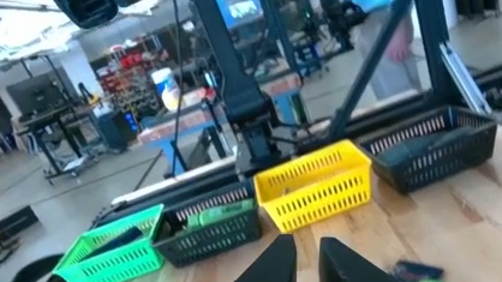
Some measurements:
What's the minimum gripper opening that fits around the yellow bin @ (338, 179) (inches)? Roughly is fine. Approximately 6 inches.
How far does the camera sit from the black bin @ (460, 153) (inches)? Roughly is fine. That's 19 inches.
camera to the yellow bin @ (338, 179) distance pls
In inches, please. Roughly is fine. Looks like 19 inches.
